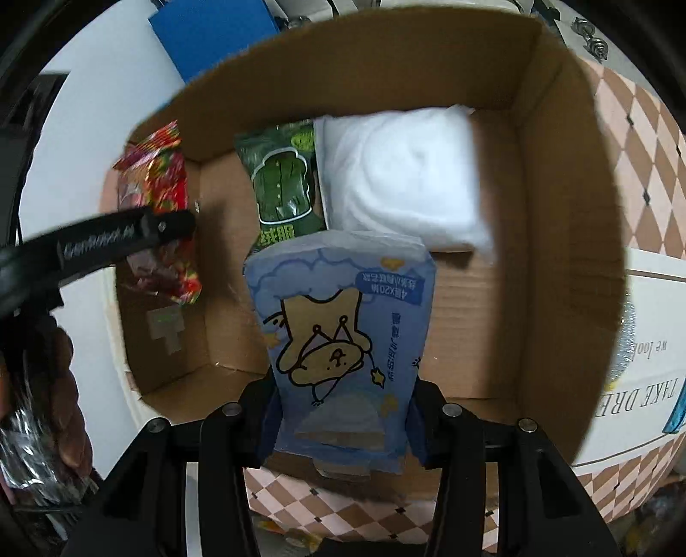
Is the pale blue tissue pack less than 10 cm out from the lens?
yes

Give a pixel on a green pack, and its distance along the optical axis in centimeters.
(285, 189), 17.8 cm

Which is the closer of the two, the white soft pack or point (453, 356)?
It looks like the white soft pack is nearer.

Which is farther from the spot the photo was taken from, point (262, 118) or point (264, 390)?
The farther one is point (262, 118).

Distance of point (386, 360) relative to point (131, 290)?
Best guess: 23.7 cm.

The red pack at pixel (165, 189) to point (230, 185), how far?
Just about 12.8 cm.

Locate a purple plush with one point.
I don't see the purple plush anywhere in the frame.

